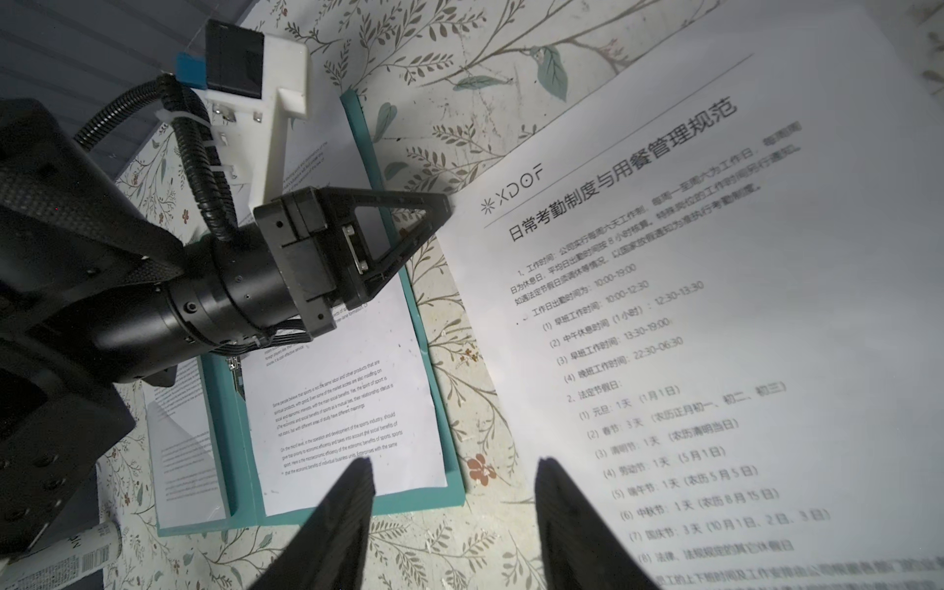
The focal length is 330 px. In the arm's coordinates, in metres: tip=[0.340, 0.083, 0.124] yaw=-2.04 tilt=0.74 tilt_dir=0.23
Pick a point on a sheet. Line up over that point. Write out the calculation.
Sheet: at (696, 261)
Going straight down, the gripper lands at: (550, 393)
Error right in the image ≈ 0.073 m
Error up in the image ≈ 0.067 m
Image right, in the arm's axes = (cos(yaw), sin(yaw)) = (cos(-2.04), sin(-2.04)) = (-0.452, -0.892)
Image up, in the arm's axes = (-sin(yaw), cos(yaw)) = (0.892, -0.452)
Move = error right · image right + error up · image up = 0.073 · (-0.452, -0.892) + 0.067 · (0.892, -0.452) = (0.027, -0.095) m
Target = tip + move = (0.340, 0.083) + (0.027, -0.095) = (0.367, -0.012) m
Distance to move = √(0.027² + (-0.095)²) = 0.099 m
Already lined up (within 0.02 m)? 0.099 ≥ 0.02, so no
